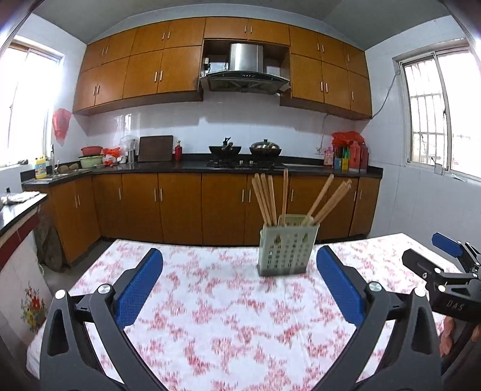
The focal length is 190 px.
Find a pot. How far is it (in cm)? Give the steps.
Location: (264, 148)
Edge pixels: (250, 146), (281, 150)
Size in pixels = √((281 - 250)² + (150 - 146)²) = 31 px
Physical size ≈ 29.6 cm
Depth = focal length · physical size / size in pixels = 190 · 29.6 / 31 = 181.4 cm
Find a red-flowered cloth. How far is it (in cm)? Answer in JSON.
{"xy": [214, 326], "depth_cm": 27.1}
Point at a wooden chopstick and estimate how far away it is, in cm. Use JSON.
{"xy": [274, 219], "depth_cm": 37.8}
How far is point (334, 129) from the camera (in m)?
2.059
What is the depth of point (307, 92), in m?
1.586
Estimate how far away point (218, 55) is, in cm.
172.2
